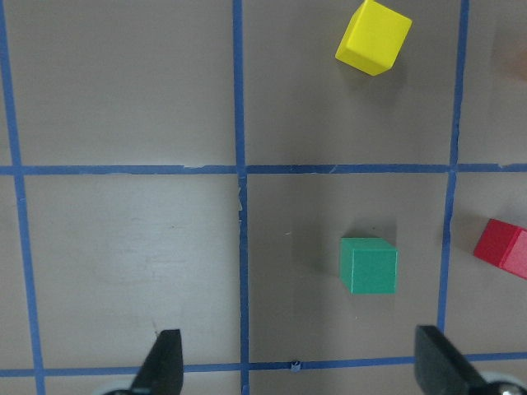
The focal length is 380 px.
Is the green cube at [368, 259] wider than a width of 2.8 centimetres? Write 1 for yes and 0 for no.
1
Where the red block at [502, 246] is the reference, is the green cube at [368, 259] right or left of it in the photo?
left
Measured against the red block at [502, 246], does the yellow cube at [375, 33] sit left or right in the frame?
left
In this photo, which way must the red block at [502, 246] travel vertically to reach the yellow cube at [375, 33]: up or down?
up
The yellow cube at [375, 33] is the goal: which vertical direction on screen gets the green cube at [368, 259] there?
up
